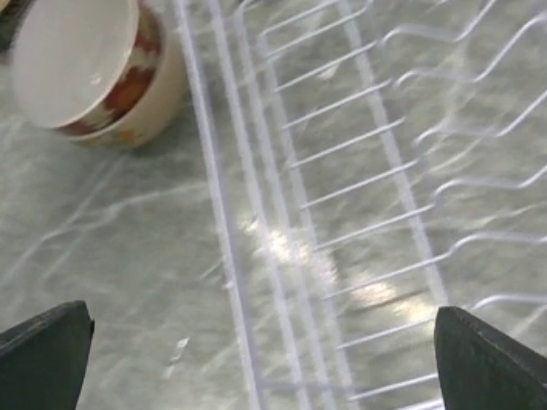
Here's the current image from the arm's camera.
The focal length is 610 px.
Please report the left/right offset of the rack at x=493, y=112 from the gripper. 13.4cm to the right
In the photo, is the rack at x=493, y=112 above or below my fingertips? above
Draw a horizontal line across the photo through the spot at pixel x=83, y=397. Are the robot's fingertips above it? yes
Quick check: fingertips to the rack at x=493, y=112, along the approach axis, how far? about 22.0cm
